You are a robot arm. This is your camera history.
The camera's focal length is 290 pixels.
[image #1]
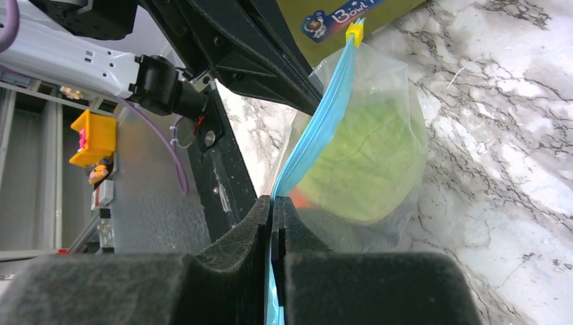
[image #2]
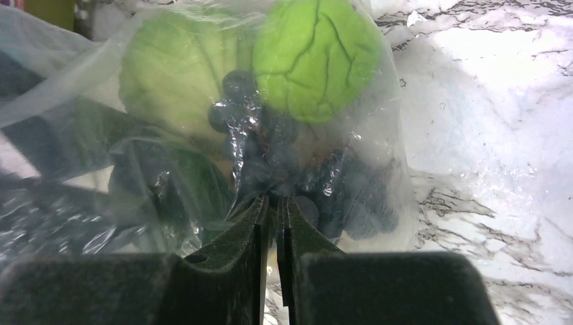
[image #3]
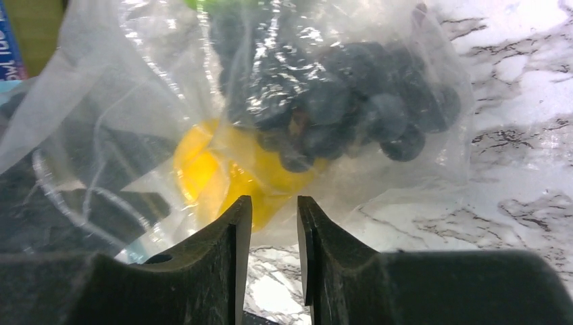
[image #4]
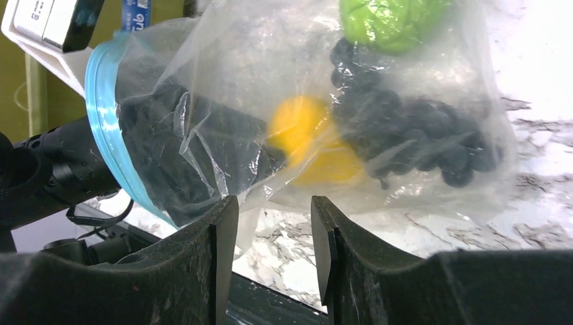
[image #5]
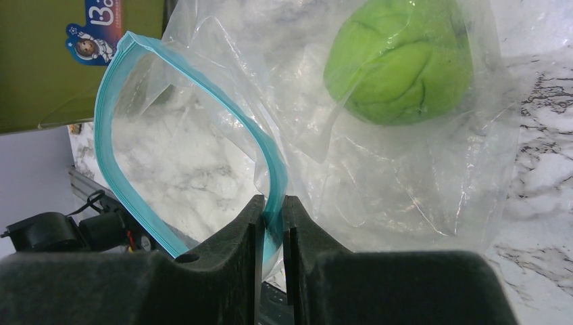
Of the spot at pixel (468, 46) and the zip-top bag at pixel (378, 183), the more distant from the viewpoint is the zip-top bag at pixel (378, 183).
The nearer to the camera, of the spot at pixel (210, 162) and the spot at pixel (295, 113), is the spot at pixel (295, 113).
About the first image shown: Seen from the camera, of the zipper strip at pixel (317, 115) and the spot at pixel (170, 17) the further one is the spot at pixel (170, 17).
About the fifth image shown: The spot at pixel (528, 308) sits 6.6 in from the camera.
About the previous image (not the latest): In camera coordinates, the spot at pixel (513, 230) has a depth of 7.7 in.
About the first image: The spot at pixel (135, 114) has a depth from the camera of 31.8 in.
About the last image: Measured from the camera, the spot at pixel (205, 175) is 13.4 in away.
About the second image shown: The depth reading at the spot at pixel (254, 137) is 5.9 in.
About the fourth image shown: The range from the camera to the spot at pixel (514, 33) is 7.1 in.
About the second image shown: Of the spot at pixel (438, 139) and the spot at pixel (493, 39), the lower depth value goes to the spot at pixel (493, 39).
